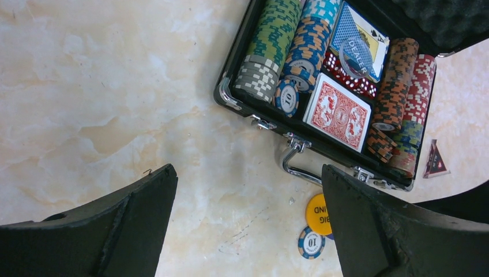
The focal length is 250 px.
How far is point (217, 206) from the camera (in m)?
0.250
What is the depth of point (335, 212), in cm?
12.5
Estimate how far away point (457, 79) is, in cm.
46.7
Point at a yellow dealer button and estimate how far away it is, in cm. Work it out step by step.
Pixel: (316, 212)
Endpoints: (312, 198), (321, 234)
Span in pixels = √((321 − 312)² + (234 − 198)²) = 37 px
Actual span ≈ 4.5 cm
Depth = focal length × actual span / span in pixels = 250 × 4.5 / 37 = 30.4 cm
